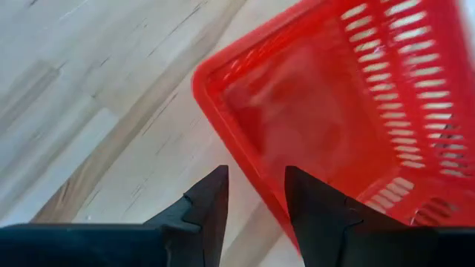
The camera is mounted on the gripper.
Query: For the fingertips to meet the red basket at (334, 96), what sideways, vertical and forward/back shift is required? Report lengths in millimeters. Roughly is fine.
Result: right 51mm; up 26mm; forward 59mm
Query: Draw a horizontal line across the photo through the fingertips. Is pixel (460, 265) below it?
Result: yes
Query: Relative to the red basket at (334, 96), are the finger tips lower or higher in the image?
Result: lower
